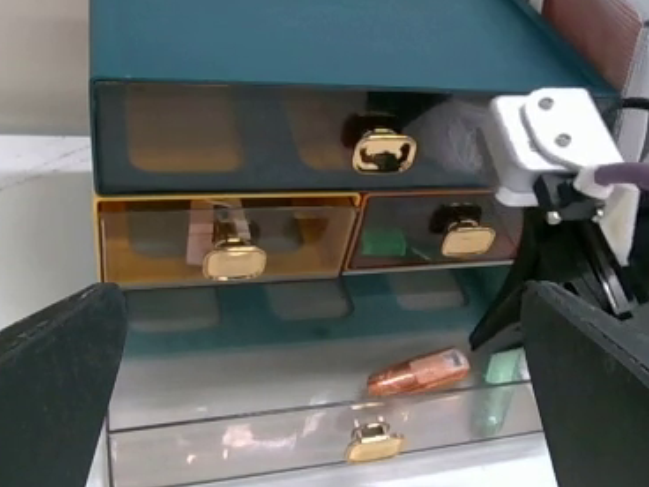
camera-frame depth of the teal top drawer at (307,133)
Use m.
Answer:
0.401 metres.
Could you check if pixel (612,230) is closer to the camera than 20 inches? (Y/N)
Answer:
Y.
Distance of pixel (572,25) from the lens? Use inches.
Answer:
Close to 19.2 inches.
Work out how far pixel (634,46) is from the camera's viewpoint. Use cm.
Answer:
41.7 centimetres or so.
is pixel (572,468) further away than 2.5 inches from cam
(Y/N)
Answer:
Y.
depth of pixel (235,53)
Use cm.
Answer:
About 38.9 centimetres from the camera.
